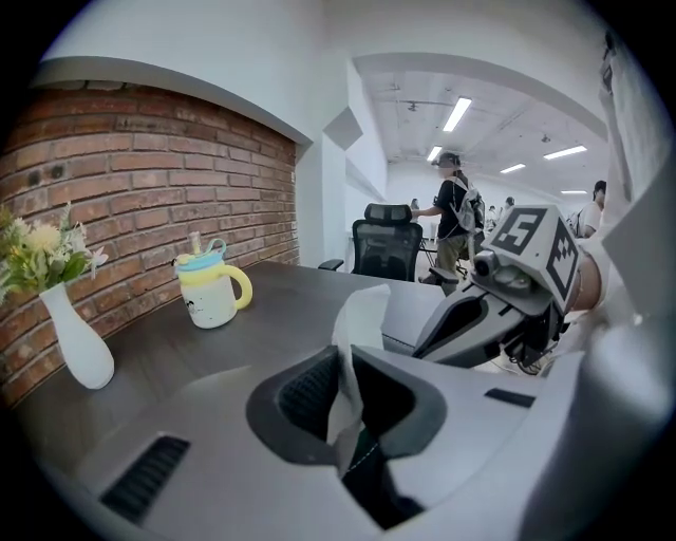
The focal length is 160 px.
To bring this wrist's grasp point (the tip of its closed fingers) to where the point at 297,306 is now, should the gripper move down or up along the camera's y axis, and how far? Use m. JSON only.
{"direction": "down", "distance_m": 0.044}

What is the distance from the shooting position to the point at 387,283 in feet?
1.82

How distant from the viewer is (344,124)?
2.622ft

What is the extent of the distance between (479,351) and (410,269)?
1061 mm

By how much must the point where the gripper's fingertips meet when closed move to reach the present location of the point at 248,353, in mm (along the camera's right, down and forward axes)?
(-180, 105, 150)

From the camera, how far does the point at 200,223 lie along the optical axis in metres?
0.45

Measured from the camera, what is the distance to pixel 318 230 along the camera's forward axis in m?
0.99

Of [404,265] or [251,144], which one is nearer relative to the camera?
[251,144]

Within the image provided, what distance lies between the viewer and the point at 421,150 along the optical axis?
164.69 inches

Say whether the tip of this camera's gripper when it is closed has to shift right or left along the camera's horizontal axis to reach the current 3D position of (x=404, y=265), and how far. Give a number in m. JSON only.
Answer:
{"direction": "right", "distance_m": 0.457}

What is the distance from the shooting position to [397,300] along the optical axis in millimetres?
450

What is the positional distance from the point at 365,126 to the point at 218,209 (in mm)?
2482

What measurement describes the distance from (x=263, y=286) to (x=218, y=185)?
438 millimetres

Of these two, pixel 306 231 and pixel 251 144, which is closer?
pixel 251 144

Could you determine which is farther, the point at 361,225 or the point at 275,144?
the point at 361,225

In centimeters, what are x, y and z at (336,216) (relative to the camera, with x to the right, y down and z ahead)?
(-1.9, -39.9, 112.7)

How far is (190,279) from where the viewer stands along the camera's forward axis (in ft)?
0.85

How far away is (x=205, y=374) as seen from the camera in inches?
7.78

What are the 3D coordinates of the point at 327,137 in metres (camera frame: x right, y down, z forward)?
(-0.071, -0.846, 0.840)

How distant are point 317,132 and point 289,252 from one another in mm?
768

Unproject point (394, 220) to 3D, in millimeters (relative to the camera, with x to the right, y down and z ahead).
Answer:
(428, -389, 1163)

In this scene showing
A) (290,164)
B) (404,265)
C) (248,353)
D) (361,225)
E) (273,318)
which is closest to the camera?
(248,353)

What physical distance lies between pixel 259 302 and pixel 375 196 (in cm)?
409.7

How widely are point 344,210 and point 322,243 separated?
1.434 feet

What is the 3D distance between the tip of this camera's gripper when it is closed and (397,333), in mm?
260

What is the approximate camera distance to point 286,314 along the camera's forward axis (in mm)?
382

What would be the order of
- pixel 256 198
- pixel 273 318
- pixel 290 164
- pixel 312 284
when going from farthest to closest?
pixel 290 164
pixel 256 198
pixel 312 284
pixel 273 318
